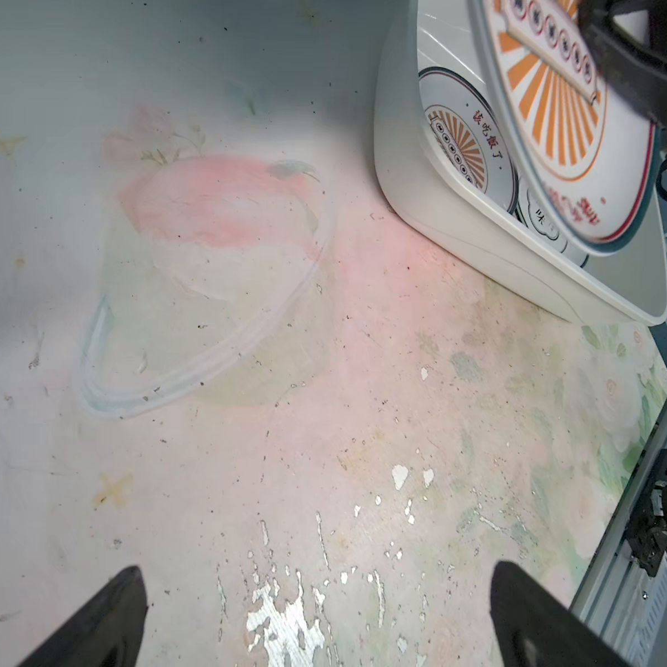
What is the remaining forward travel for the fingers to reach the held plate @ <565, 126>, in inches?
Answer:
4.9 inches
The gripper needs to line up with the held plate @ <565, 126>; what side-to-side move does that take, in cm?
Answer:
right by 10.7 centimeters
